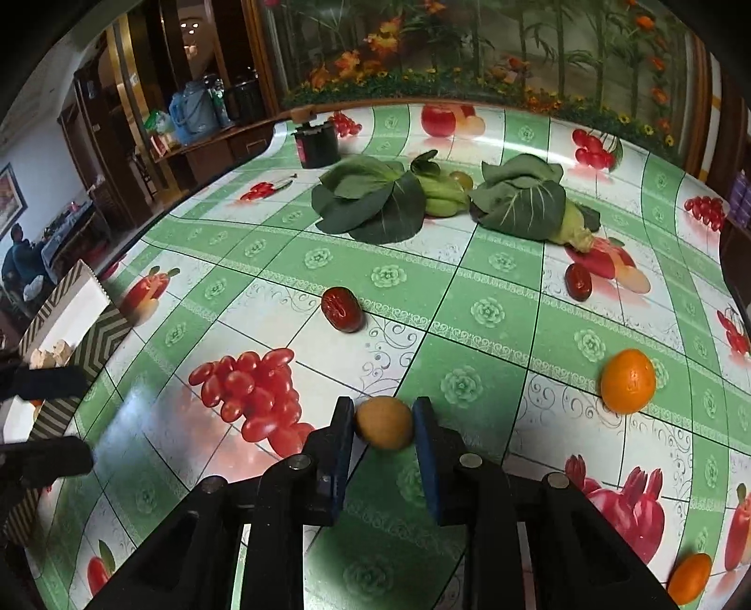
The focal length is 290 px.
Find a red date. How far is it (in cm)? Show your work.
Pixel: (340, 306)
Edges: (331, 288), (352, 332)
Apparent size = sqrt((352 - 331)^2 + (332 - 288)^2) = 49 px
Real size ≈ 2.8 cm
Depth = focal length * real size / apparent size = 290 * 2.8 / 49 = 16.6 cm
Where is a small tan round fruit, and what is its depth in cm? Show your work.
Pixel: (381, 418)
Edges: (384, 396), (384, 449)
Apparent size = 449 - 396 = 53 px
Real size ≈ 2.1 cm
Depth = focal length * real size / apparent size = 290 * 2.1 / 53 = 11.5 cm
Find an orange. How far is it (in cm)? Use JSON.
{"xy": [619, 386], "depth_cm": 10.2}
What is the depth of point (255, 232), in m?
0.250
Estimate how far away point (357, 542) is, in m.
0.098
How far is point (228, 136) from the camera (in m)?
0.997
